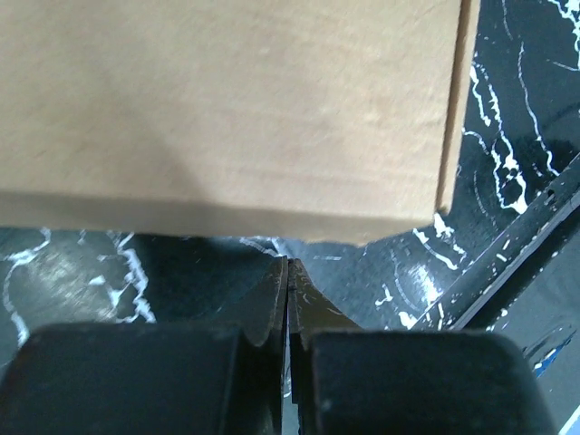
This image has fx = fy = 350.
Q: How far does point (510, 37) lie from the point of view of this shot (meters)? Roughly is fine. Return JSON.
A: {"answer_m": 0.20}
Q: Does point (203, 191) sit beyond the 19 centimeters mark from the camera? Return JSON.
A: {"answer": false}
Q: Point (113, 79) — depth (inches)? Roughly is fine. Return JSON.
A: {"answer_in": 3}
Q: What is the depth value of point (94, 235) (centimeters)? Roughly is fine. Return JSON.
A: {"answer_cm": 13}
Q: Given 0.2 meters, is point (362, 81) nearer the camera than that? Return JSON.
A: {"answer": true}
